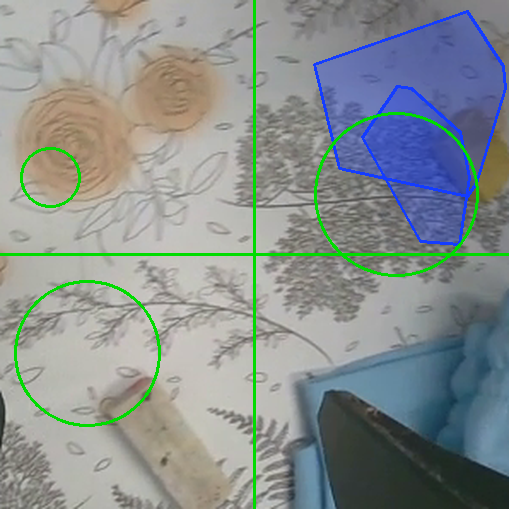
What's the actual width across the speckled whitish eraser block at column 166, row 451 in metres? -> Roughly 0.02 m.
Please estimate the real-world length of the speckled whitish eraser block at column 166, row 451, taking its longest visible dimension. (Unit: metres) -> around 0.06 m
